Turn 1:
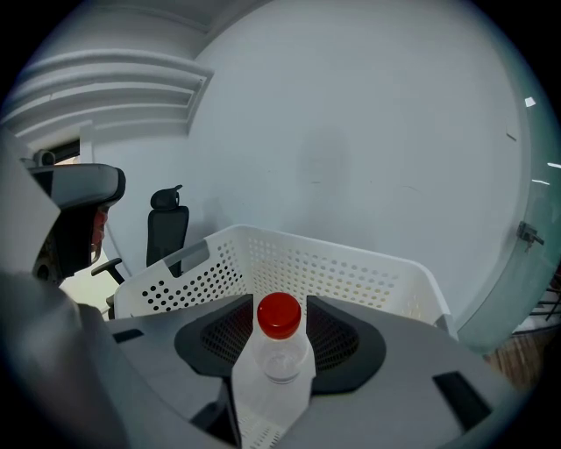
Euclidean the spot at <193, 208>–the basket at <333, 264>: 160.6cm
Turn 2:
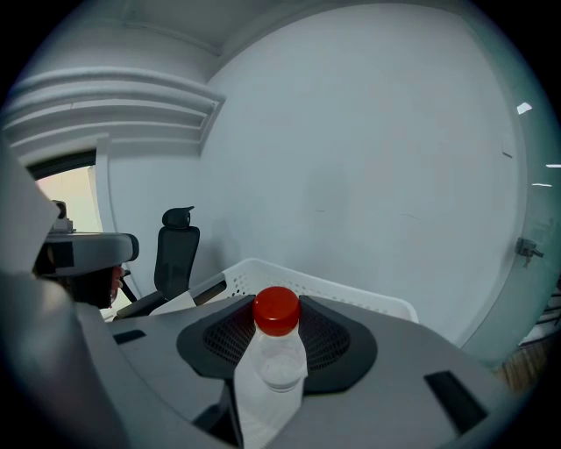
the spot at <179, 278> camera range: 71.9cm
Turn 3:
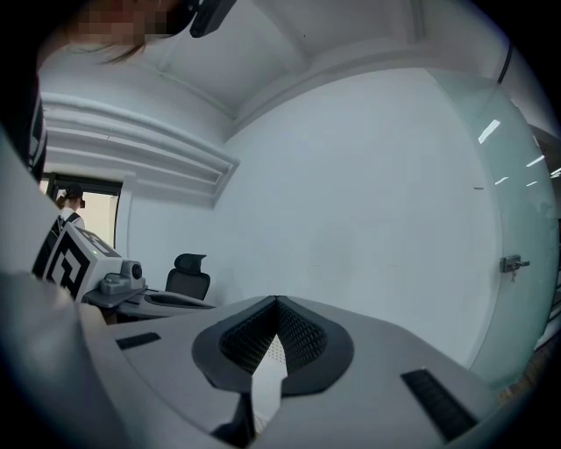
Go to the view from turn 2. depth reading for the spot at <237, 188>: 98.9cm
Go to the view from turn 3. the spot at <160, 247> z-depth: 106.1cm
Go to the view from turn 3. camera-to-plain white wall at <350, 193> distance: 70.3cm
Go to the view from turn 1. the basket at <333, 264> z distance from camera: 20.0cm
